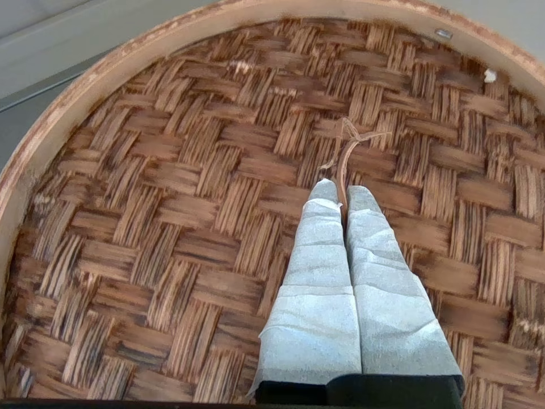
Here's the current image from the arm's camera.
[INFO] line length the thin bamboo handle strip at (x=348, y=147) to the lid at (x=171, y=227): 85 millimetres
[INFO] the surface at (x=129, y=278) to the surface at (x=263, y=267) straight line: 54 millimetres
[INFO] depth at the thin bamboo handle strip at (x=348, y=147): 165 millimetres
